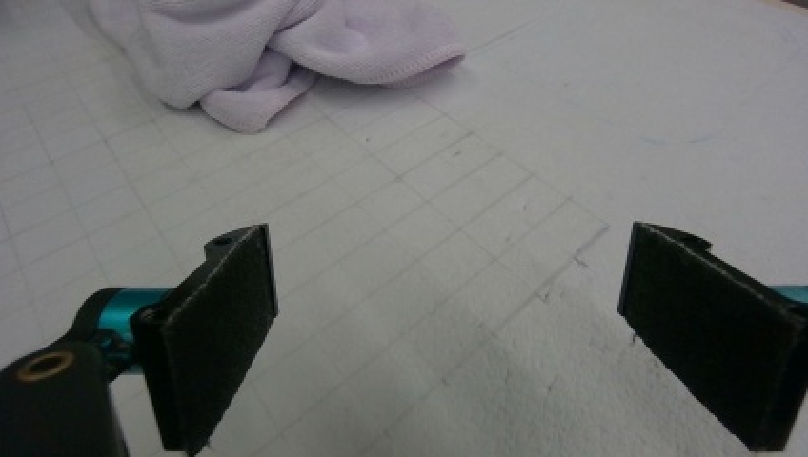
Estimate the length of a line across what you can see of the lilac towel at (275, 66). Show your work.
Actual span ≈ 17.1 cm
Edges: (134, 66), (450, 66)
Apparent span = 450 − 134 = 316 px
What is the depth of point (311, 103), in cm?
22.1
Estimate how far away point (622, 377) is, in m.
0.132
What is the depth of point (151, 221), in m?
0.173
